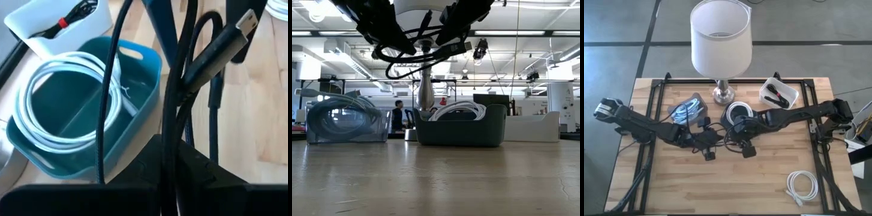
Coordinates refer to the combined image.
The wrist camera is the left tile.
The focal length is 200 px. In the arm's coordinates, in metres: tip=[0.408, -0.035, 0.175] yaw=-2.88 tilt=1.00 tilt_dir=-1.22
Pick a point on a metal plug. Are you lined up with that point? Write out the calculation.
Metal plug: at (248, 21)
Spot straight below the gripper: (166, 143)
Gap right in the picture ≈ 0.044 m
Gap up in the picture ≈ 0.036 m
Picture right, in the arm's axes = (cos(yaw), sin(yaw)) = (cos(-2.88), sin(-2.88)) = (-0.966, -0.259)
Picture up, in the arm's axes = (-sin(yaw), cos(yaw)) = (0.259, -0.966)
Move = gap right · picture right + gap up · picture up = 0.044 · (-0.966, -0.259) + 0.036 · (0.259, -0.966) = (-0.033, -0.046) m
Goal = tip + move = (0.408, -0.035) + (-0.033, -0.046) = (0.375, -0.081) m
Length of the move = √((-0.033)² + (-0.046)²) = 0.057 m
Lined up (within 0.02 m)? 0.057 ≥ 0.02, so no
